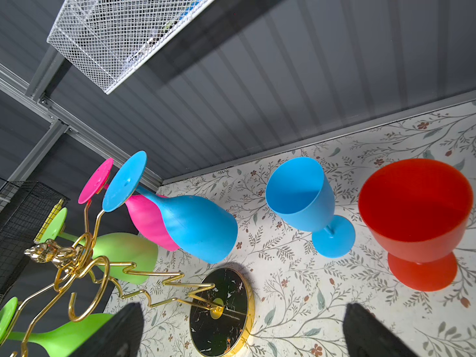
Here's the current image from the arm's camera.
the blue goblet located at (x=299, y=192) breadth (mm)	68
